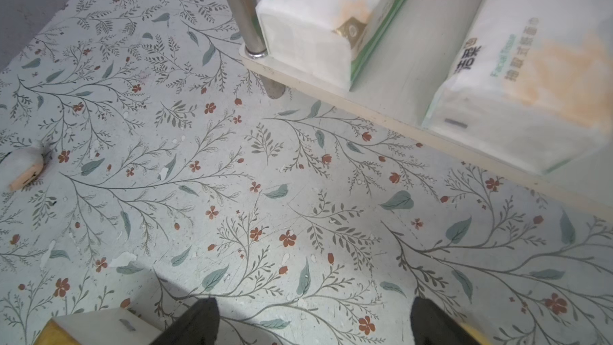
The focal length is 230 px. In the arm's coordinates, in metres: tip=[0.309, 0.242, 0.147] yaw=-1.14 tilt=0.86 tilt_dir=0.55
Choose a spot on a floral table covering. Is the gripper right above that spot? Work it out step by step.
Floral table covering: pixel (202, 189)
Where the gripper would land: (333, 296)
Gap right in the image ≈ -0.152 m
Gap up in the image ≈ 0.106 m
Image right, in the arm's axes = (cos(yaw), sin(yaw)) = (cos(-1.14), sin(-1.14)) = (0.418, -0.909)
Image up, in the arm's axes = (-sin(yaw), cos(yaw)) = (0.909, 0.418)
Move = gap right · image right + gap up · image up = -0.152 · (0.418, -0.909) + 0.106 · (0.909, 0.418) = (0.033, 0.182) m
New position = tip + move = (0.309, 0.242) + (0.033, 0.182) = (0.342, 0.424) m
Length of the move = √(0.033² + 0.182²) = 0.185 m
Lined up (within 0.02 m)? 0.185 ≥ 0.02, so no
